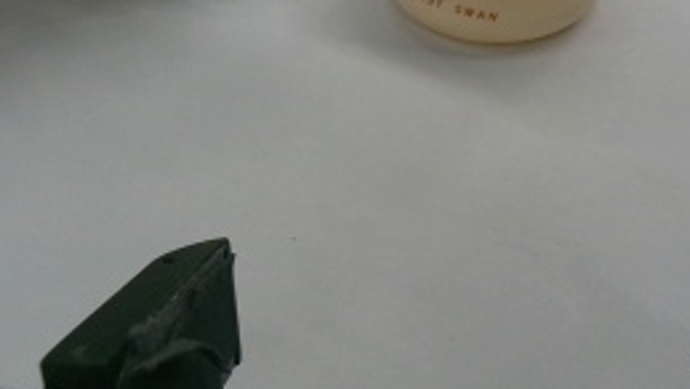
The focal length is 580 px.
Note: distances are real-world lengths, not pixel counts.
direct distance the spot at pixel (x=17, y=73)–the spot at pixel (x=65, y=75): 2cm.
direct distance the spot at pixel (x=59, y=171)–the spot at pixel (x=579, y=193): 19cm.
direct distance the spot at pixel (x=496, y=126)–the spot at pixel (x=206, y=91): 12cm.
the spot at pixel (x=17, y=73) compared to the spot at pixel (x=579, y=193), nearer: The spot at pixel (x=579, y=193).
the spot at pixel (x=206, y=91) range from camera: 25cm.
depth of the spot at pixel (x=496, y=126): 22cm.
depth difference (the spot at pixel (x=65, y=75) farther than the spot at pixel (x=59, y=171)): 4cm.
